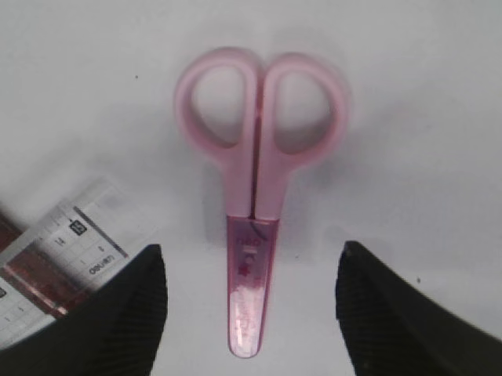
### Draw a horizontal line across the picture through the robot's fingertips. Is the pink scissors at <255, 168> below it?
no

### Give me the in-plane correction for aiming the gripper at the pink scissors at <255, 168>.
right 0.1 in, up 0.8 in

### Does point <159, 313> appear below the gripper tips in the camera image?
yes

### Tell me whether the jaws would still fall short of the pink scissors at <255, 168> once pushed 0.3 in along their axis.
yes

